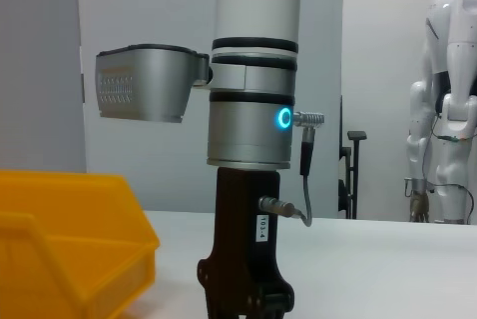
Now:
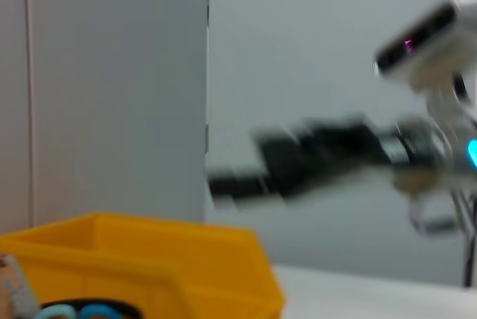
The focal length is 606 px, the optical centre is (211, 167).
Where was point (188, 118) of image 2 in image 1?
[59, 65]
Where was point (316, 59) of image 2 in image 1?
[189, 0]
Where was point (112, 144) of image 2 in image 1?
out of view
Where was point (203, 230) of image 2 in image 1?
[71, 178]
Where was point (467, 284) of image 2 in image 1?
[352, 215]
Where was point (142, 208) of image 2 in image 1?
[13, 162]
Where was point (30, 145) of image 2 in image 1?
out of view
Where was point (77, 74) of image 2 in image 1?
out of view
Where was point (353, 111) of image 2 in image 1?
hidden
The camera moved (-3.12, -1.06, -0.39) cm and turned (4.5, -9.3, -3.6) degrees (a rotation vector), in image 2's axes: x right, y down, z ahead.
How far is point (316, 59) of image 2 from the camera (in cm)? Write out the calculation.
Same point in image 1: (189, 0)
Lens distortion: small
With the camera's turn undone = (189, 0) rotated by (-4.5, 9.3, 3.6) degrees = (296, 51)
Disparity in x = 296 - 316 = -20 px
Pixels from centre = 296 - 211 = 85 px
Depth = (focal length * move right - pixels from centre * move ahead) / disparity = (606 * (-3.12) - 85 * (-0.39)) / (-20) = (-1890.72 - (-33.15)) / (-20) = -1857.57 / (-20) = 92.9 cm
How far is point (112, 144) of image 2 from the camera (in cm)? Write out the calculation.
Same point in image 1: out of view, so can't triangulate
Depth ~ 71.4 cm
